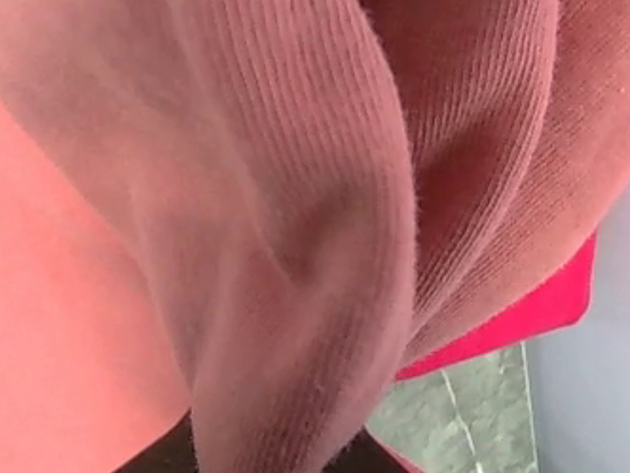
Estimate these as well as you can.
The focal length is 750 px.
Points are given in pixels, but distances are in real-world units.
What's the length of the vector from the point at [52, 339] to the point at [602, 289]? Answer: 29.0 cm
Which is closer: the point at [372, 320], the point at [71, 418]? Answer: the point at [372, 320]
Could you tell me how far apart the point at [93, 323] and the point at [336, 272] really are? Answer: 12.2 cm
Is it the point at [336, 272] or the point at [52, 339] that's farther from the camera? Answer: the point at [52, 339]
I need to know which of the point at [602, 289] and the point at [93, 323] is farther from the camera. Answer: the point at [602, 289]
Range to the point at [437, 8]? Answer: 9.1 cm
